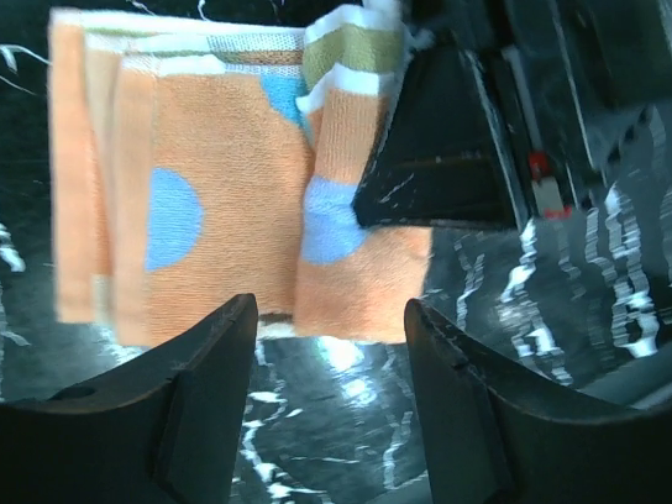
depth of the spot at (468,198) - 15.7 cm
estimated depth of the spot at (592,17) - 11.0 cm
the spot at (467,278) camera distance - 24.7 cm
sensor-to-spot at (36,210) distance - 19.8 cm
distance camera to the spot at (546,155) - 12.6 cm
